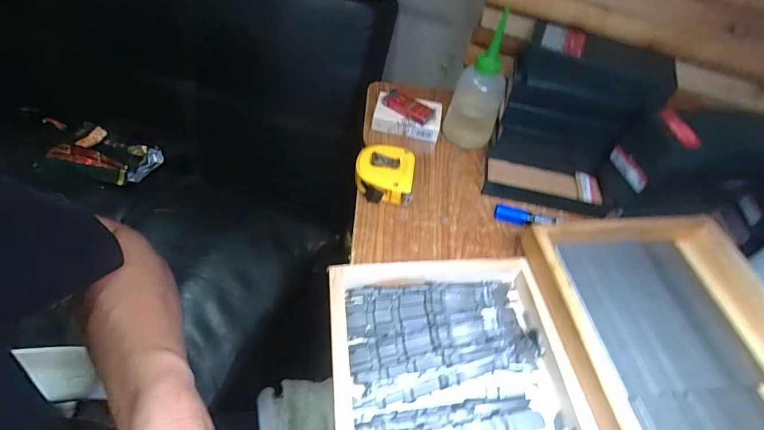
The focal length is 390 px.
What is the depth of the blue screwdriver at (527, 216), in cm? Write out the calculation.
Opposite edges: (494, 208), (557, 222)
True span parallel to the image plane ≈ 7.4 cm
Span in the image = √((557 − 494)² + (222 − 208)²) = 65 px
Depth = focal length × true span / span in the image = 390 × 7.4 / 65 = 44.4 cm
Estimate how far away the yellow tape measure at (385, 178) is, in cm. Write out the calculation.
Opposite edges: (385, 144), (385, 202)
True span parallel to the image plane ≈ 6.8 cm
Span in the image = 202 − 144 = 58 px
Depth = focal length × true span / span in the image = 390 × 6.8 / 58 = 45.7 cm
